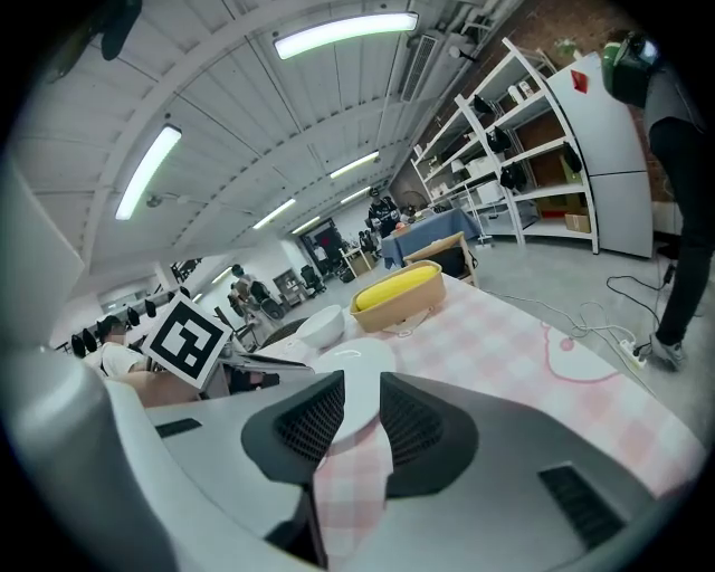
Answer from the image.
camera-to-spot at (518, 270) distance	1.35 m.
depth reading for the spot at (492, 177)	1.83 m.
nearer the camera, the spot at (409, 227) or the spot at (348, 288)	The spot at (409, 227).
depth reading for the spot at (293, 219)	5.07 m.
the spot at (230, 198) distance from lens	2.54 m.
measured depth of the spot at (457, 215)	1.20 m.
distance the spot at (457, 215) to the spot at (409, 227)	0.42 m.
